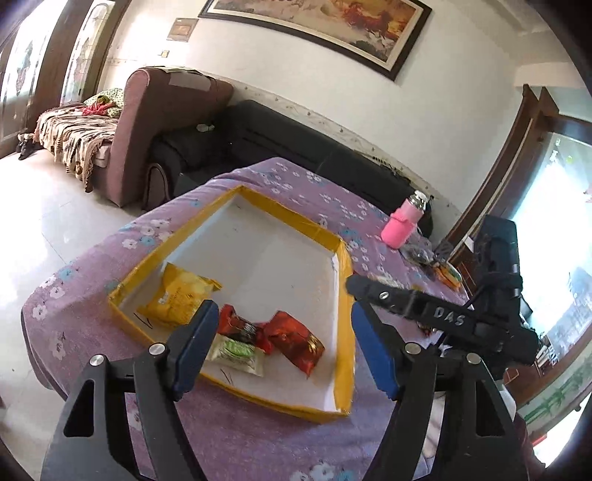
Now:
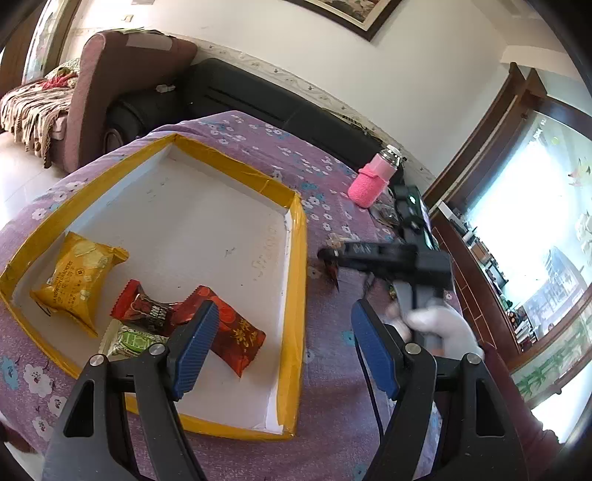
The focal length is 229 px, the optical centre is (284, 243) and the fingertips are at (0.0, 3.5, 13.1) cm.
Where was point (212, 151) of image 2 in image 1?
[274, 202]
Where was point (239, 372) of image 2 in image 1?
[308, 373]
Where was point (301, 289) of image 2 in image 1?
[349, 316]
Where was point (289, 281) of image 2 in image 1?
[339, 310]
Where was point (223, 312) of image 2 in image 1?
[300, 329]
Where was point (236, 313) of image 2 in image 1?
[308, 331]
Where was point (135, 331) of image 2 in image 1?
[235, 341]
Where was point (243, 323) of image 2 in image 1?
[313, 339]
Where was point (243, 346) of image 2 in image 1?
[312, 355]
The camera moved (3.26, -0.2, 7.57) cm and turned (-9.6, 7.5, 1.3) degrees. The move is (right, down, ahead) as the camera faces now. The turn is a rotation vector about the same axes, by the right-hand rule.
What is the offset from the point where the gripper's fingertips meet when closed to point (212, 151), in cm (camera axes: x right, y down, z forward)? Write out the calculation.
In image 1: (274, 202)
Lens distortion: too large to triangulate
Depth ≈ 30.9 cm
Right of the camera ≈ -10.7 cm
Down from the camera ≈ -13.7 cm
From the fingertips = (right, down, depth) − fingertips = (-10.7, -13.7, 30.9) − (0.0, 3.5, 13.1) = (-10.7, -17.2, 17.8) cm
Would the fingertips close on that exact spot? no
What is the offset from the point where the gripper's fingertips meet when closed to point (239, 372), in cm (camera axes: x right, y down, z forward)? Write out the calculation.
In image 1: (308, 373)
Lens distortion: large, but it mostly cancels out here
Corrected for the turn = (308, 373) rotated by (9.6, -7.5, -1.3) degrees = (280, 326)
Shift in y = 326 − 372 = -46 px
Pixels from centre = 326 − 243 = 83 px
Depth = (focal length × move down − pixels from centre × move ahead) / shift = (229 × (-0.2) − 83 × 7.57) / (-46) = (-45.8 − 628.31) / (-46) = -674.11 / (-46) = 14.7 cm
Right of the camera ≈ -3.3 cm
Down from the camera ≈ 9.5 cm
From the fingertips = (right, down, depth) − fingertips = (-3.3, 9.5, 14.7) − (0.0, 3.5, 13.1) = (-3.3, 6.0, 1.6) cm
Would the fingertips close on that exact spot? no
